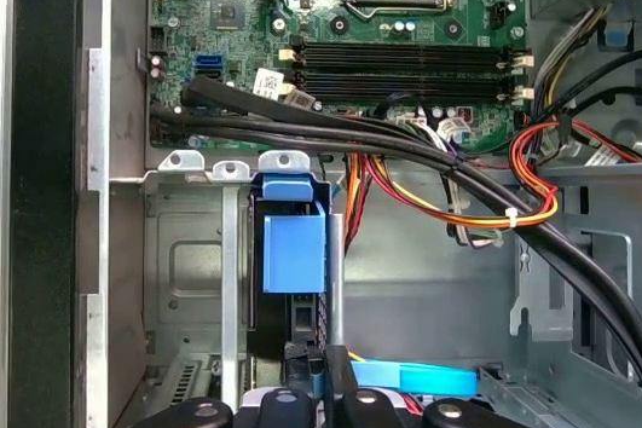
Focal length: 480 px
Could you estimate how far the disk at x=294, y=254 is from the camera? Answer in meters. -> I'd estimate 0.159 m.
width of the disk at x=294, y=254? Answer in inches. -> Maybe 0.8 in.
